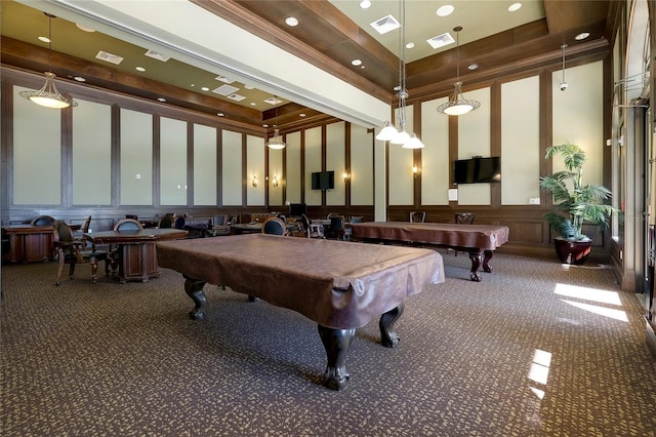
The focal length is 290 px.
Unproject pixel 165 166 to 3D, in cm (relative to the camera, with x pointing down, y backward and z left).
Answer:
(-157, -887, 493)

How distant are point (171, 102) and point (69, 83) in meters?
2.28

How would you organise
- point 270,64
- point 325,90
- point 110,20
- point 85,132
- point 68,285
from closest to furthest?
point 110,20 < point 68,285 < point 270,64 < point 325,90 < point 85,132

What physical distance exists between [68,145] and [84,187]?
1046 mm

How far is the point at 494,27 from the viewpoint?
5.58 meters

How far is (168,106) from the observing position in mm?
8844

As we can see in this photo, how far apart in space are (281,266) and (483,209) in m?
6.54

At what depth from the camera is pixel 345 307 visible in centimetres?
146

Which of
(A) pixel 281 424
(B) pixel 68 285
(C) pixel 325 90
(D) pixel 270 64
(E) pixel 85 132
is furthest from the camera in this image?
(E) pixel 85 132

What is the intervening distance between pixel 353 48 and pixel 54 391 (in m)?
6.34

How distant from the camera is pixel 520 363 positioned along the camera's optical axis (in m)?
2.07

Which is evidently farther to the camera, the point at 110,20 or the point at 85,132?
the point at 85,132

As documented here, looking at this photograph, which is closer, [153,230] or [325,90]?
[153,230]

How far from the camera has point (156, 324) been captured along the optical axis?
2.80 m

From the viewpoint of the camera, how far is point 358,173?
9.33m

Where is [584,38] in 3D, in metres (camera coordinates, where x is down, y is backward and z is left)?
(-3.37, -5.48, -4.82)

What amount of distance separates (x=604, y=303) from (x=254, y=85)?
601cm

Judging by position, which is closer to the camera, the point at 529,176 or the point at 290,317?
the point at 290,317

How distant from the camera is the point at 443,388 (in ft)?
5.88

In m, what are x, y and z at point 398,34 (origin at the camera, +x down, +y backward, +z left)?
(-3.60, -5.72, -1.38)

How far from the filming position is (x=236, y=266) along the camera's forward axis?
6.60ft

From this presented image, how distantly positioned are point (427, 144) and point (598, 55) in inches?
138

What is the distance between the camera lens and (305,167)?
10.7 meters
